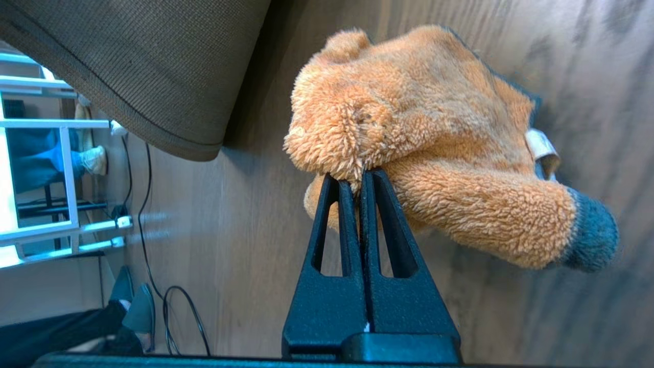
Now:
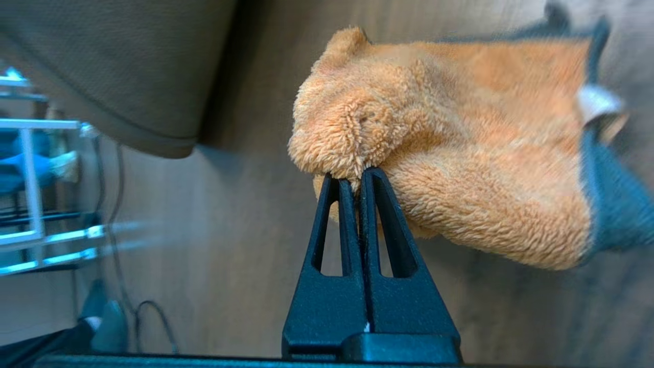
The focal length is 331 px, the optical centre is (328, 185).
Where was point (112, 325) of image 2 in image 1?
[141, 306]
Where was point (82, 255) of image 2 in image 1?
[111, 243]
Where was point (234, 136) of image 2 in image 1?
[258, 143]
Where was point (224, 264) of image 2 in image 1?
[247, 254]
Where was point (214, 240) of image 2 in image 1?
[238, 233]
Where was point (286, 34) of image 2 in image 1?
[304, 57]
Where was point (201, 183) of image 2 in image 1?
[226, 182]
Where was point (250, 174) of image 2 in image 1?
[272, 177]
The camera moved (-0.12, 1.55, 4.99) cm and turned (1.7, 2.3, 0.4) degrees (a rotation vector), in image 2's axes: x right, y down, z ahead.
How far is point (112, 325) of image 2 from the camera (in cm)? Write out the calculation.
Match in image 1: (141, 306)
Lens distortion: small
Corrected for the turn = (141, 306) rotated by (-1.7, -2.3, -0.4) degrees = (122, 322)
Disparity in x = 122 − 112 = 10 px
Pixels from centre = 122 − 328 = -206 px
Depth = (focal length × move right − pixels from centre × move ahead) / disparity = (331 × (-0.12) − (-206) × 4.99) / 10 = (-39.72 − (-1027.94)) / 10 = 988.22 / 10 = 98.8 cm
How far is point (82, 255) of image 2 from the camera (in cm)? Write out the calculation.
Match in image 1: (111, 243)
Lens distortion: small
Corrected for the turn = (111, 243) rotated by (-1.7, -2.3, -0.4) degrees = (91, 257)
Disparity in x = 91 − 82 = 9 px, too small to triangulate
Estimated depth ≈ 119.2 cm
